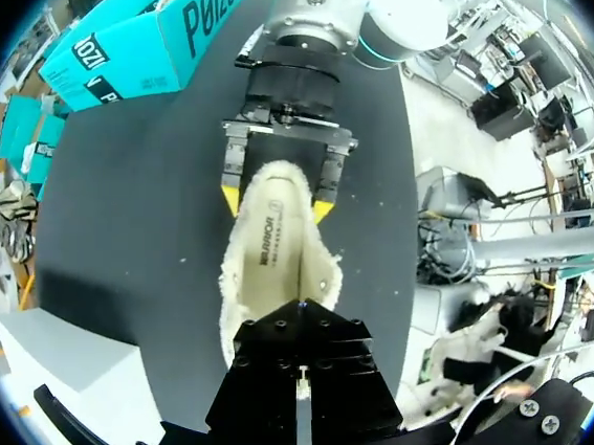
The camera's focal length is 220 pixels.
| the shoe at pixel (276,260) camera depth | 0.229 metres |
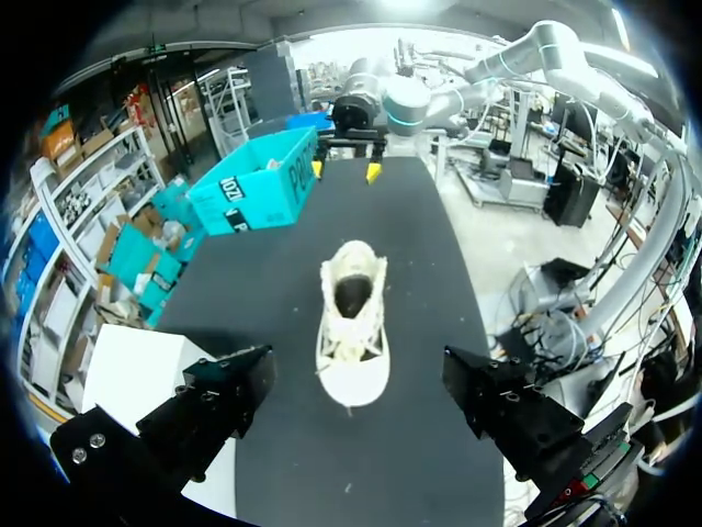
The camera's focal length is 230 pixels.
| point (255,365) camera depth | 0.081 metres |
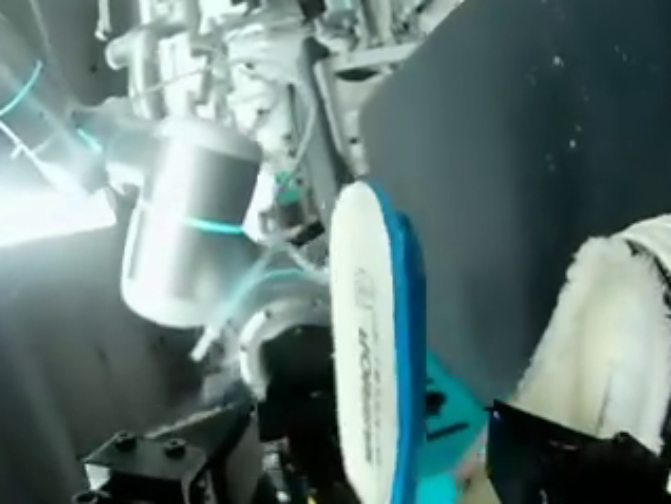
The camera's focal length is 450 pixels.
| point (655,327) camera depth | 0.108 metres |
